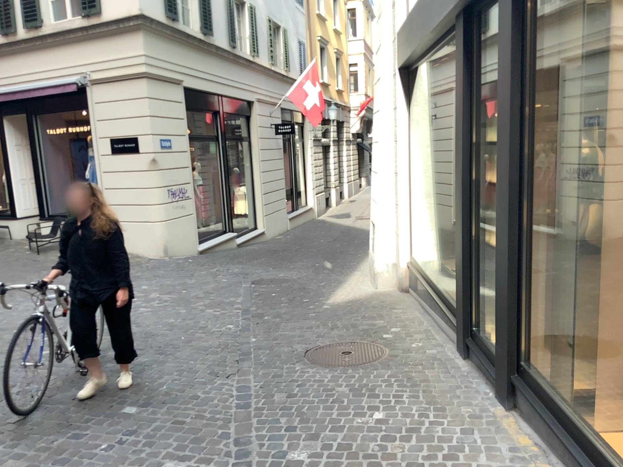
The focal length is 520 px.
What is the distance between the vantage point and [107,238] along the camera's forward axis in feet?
12.4

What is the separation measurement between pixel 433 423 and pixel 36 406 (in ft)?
8.90

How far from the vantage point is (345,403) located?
3.50 meters

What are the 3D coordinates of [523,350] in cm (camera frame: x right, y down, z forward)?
(132, 71, 313)

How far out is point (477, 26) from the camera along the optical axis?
3.79 m

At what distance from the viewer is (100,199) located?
3830 mm

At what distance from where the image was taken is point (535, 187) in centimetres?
305

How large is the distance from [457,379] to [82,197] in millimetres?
3063

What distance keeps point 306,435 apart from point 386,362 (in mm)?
1375

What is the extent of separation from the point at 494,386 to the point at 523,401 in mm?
308

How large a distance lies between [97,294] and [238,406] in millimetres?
1323

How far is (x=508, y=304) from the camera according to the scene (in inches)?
122

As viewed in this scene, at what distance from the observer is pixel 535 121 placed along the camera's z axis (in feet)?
9.84

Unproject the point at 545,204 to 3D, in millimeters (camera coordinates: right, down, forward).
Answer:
(1441, -178, 3107)

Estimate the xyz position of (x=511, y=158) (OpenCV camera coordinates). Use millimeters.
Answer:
(1181, -436, 2969)

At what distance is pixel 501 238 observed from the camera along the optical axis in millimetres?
3055

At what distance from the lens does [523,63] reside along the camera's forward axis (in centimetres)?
288

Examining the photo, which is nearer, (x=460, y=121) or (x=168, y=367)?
(x=460, y=121)

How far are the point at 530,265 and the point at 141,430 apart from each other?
262 cm

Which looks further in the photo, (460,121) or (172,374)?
(172,374)
